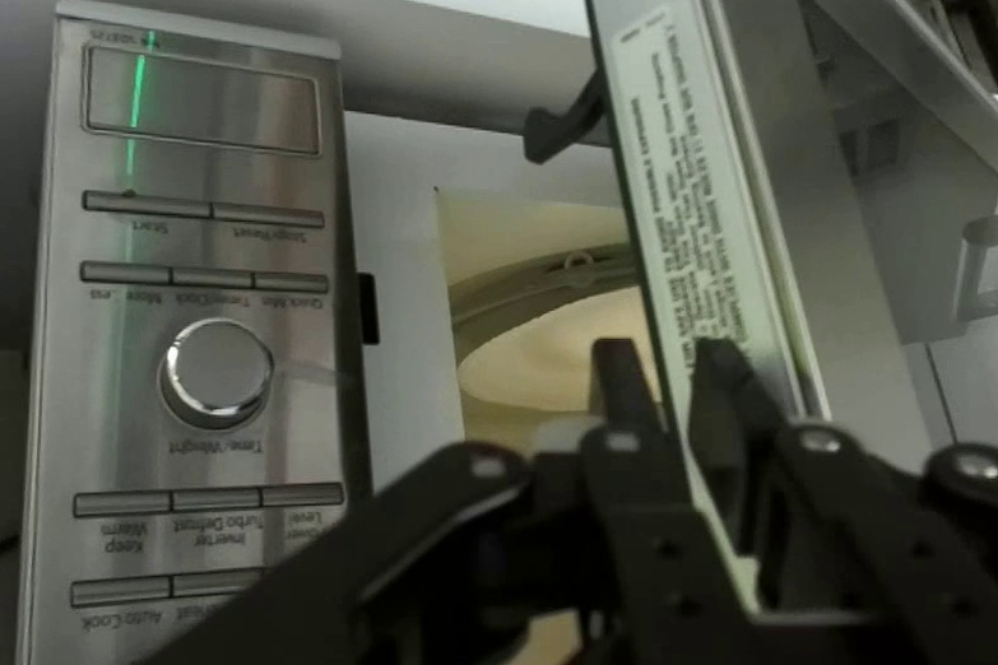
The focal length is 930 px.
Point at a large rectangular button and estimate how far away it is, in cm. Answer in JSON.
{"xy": [128, 274], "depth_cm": 25.7}
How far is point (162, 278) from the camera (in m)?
0.26
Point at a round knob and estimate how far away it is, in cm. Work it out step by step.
Location: (218, 359)
Opposite edges: (202, 427), (228, 320)
Apparent size = √((228 − 202)² + (427 − 320)²) = 110 px
Physical size ≈ 2.9 cm
Depth = focal length × physical size ÷ apparent size = 930 × 2.9 ÷ 110 = 24.5 cm
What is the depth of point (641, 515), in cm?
10.3
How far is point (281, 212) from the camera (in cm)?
28.3
